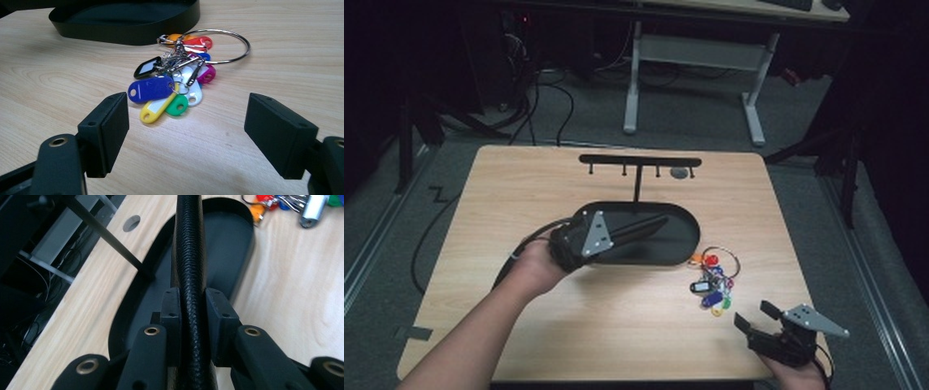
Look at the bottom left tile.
Please compare the point at x=262, y=304 and the black strap located at x=189, y=255 and say which is nearer to the camera. The black strap located at x=189, y=255.
which is deeper the point at x=283, y=349 or the point at x=269, y=280 The point at x=269, y=280.
How far is the point at x=201, y=331 from me, looking through this camera in inches? 3.7 inches.
Which lies at a shorter distance from the camera: the point at x=227, y=199 or the point at x=301, y=239? The point at x=301, y=239.
